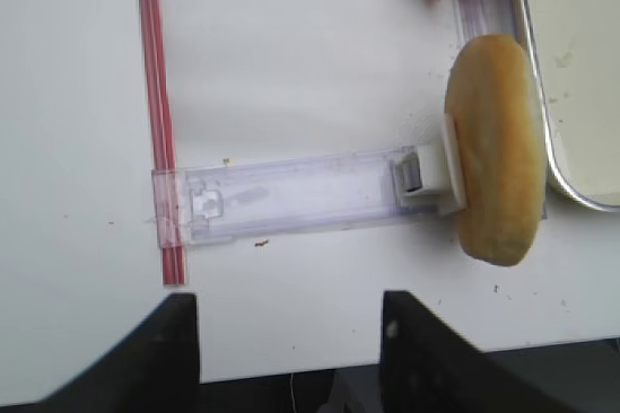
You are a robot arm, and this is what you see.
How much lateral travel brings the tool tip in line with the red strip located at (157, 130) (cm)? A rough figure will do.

7 to the left

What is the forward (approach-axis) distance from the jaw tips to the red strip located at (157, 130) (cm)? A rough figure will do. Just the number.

18

